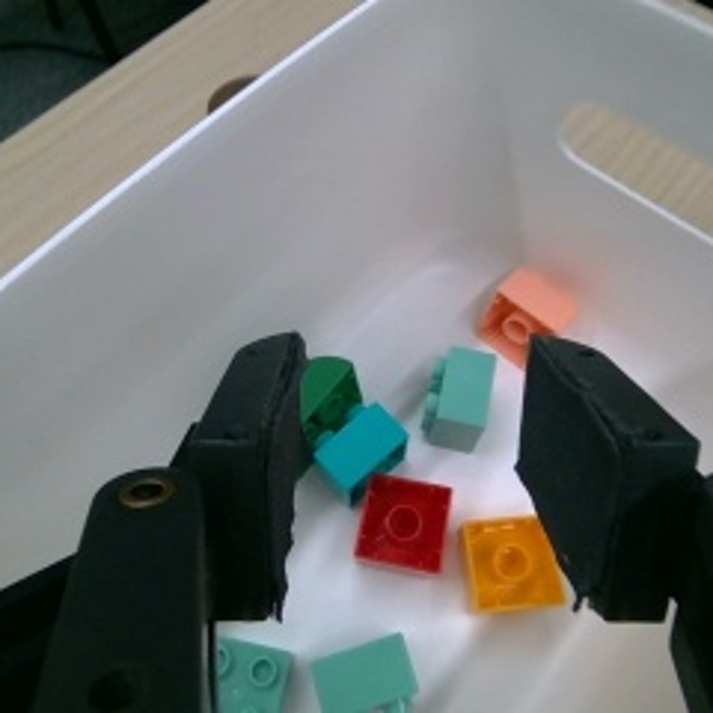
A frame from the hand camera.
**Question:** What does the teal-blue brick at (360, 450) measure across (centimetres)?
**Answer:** 2.2 centimetres

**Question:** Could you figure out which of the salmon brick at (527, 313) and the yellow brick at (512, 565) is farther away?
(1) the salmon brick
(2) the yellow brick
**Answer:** (1)

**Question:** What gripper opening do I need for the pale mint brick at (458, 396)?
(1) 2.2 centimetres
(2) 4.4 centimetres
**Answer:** (1)

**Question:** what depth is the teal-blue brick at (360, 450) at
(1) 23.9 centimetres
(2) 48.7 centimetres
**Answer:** (1)

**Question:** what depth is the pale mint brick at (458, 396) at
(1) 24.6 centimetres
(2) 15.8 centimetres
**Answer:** (1)

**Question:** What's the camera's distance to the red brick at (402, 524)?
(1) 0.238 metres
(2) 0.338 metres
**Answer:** (1)

